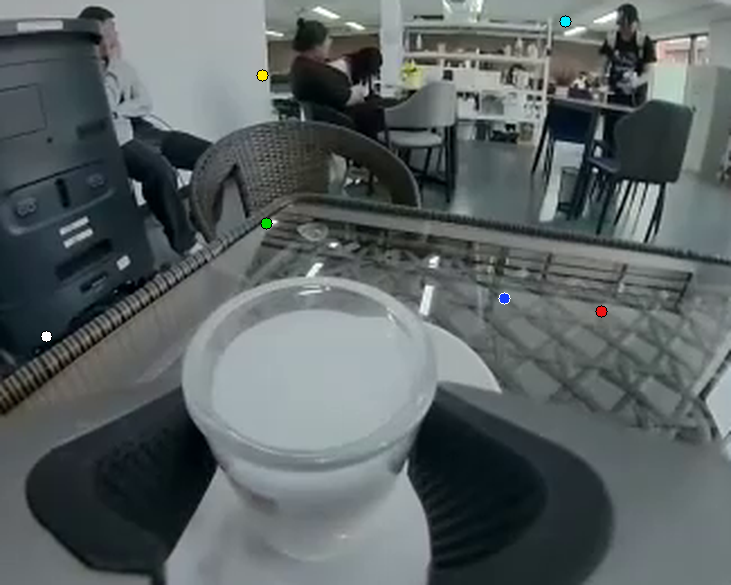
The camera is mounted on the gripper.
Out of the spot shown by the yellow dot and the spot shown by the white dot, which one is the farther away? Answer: the spot shown by the yellow dot
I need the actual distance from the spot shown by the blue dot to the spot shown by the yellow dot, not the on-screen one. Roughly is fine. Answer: about 119 inches
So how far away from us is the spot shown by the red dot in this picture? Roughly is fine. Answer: about 10 inches
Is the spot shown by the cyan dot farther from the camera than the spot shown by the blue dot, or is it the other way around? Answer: the spot shown by the cyan dot
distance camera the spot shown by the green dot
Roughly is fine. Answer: about 13 inches
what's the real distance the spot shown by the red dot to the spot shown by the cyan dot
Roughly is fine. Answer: about 276 inches
